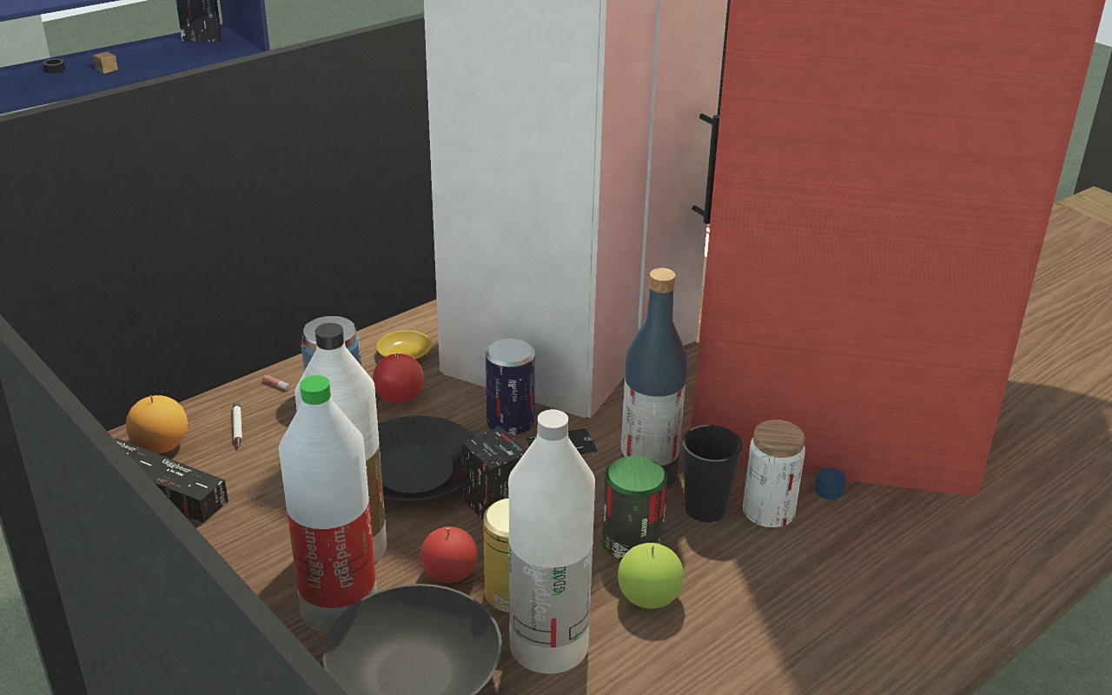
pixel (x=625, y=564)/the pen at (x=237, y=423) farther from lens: the pen at (x=237, y=423)
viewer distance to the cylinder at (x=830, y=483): 1.60 meters
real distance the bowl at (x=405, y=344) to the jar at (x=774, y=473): 0.64 meters
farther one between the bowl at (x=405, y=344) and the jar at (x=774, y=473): the bowl
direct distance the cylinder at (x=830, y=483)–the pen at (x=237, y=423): 0.80 meters
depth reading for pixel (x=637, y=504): 1.45 meters
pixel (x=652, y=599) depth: 1.41 meters
